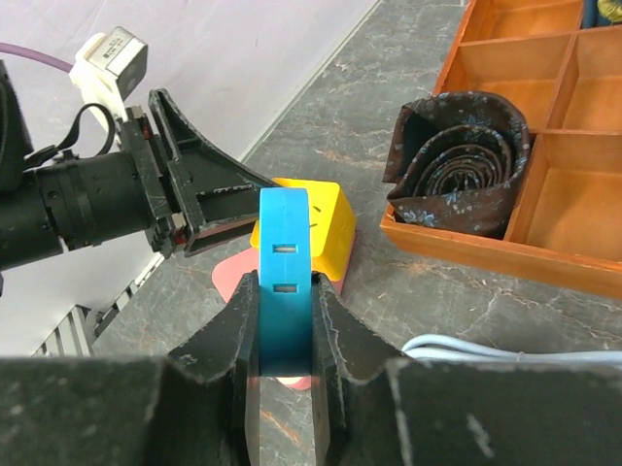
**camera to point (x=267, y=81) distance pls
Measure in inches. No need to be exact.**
22 inches.

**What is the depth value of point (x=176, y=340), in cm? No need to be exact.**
45 centimetres.

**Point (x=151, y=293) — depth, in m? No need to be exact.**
0.50 metres.

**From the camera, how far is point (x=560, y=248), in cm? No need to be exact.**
29 centimetres.

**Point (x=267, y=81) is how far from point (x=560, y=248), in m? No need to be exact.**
0.42 metres.

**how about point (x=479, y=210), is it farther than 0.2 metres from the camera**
Yes.

